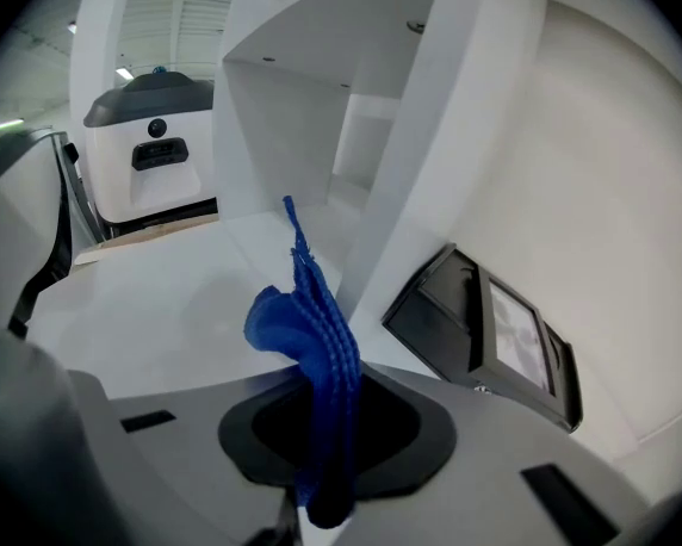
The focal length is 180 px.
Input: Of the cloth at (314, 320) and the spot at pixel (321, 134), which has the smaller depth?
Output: cloth at (314, 320)
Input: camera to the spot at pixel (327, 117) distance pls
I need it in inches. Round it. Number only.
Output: 10
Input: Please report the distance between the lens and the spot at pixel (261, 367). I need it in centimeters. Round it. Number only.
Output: 14
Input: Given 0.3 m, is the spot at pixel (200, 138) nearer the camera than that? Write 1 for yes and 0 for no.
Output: 0
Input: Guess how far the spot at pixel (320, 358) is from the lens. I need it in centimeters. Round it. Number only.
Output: 9
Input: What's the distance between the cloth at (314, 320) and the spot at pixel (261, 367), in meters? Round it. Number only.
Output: 0.09
